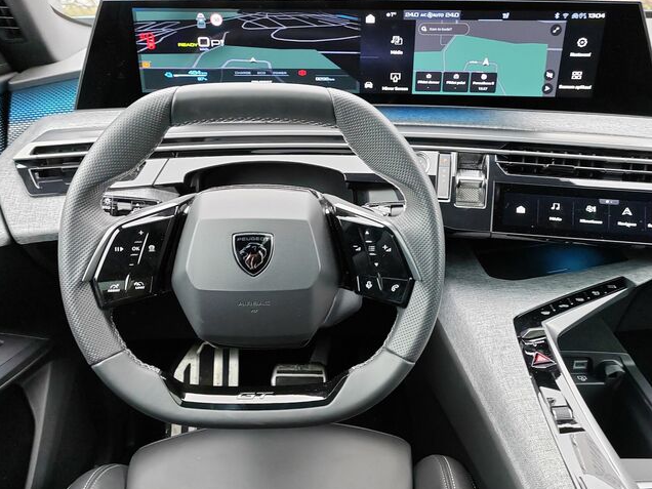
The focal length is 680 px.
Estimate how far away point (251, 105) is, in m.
0.595
